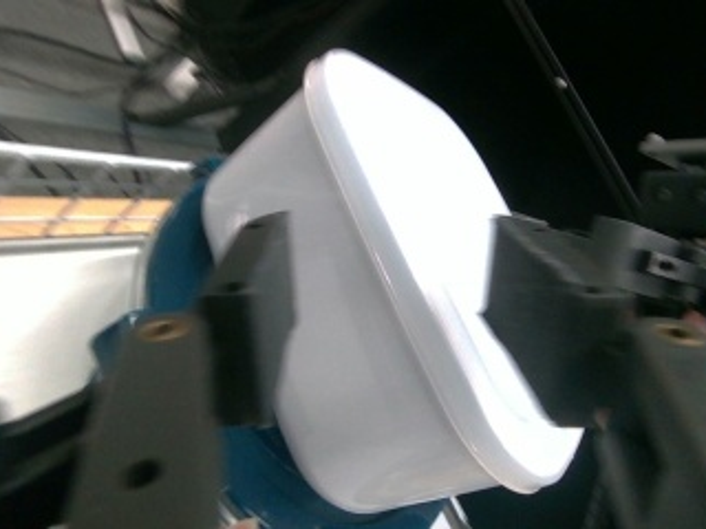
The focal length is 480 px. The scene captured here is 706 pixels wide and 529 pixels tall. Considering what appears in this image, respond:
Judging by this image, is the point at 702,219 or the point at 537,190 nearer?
the point at 702,219

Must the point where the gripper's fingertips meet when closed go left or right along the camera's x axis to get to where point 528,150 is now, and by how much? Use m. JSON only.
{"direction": "right", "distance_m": 0.439}

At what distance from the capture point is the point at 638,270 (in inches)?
7.11

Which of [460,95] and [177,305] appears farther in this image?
[460,95]

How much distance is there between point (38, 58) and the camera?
1.274 m

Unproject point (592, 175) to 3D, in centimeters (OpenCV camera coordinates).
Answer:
(57.9, -21.7, 114.7)

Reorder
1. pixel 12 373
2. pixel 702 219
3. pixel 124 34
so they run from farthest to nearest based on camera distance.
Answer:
pixel 124 34, pixel 702 219, pixel 12 373

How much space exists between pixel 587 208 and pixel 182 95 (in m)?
1.315

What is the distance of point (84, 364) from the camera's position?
176mm

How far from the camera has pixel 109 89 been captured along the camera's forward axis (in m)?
1.420

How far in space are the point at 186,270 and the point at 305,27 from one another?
1.434m

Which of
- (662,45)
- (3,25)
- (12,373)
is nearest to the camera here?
(12,373)

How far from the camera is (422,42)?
1250mm

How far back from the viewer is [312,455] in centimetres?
13.6

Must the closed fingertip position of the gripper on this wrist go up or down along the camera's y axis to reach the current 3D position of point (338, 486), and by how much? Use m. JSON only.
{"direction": "down", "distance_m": 0.068}

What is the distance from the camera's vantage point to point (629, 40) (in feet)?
3.587

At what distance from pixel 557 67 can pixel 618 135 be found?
8.76 inches

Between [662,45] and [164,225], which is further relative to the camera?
[662,45]

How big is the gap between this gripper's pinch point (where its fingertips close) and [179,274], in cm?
6.5

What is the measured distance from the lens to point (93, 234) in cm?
20.3

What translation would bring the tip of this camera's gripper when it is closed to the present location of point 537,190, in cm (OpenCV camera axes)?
(46.4, -18.4, 110.6)

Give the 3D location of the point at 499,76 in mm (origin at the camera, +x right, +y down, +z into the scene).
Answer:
(370, -477, 1201)

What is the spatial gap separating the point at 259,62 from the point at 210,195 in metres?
1.543

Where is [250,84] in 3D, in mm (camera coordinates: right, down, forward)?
(-332, -583, 1553)

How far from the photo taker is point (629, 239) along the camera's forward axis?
0.577 ft

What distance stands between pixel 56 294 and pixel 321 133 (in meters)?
0.124

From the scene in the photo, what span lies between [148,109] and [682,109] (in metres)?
1.474
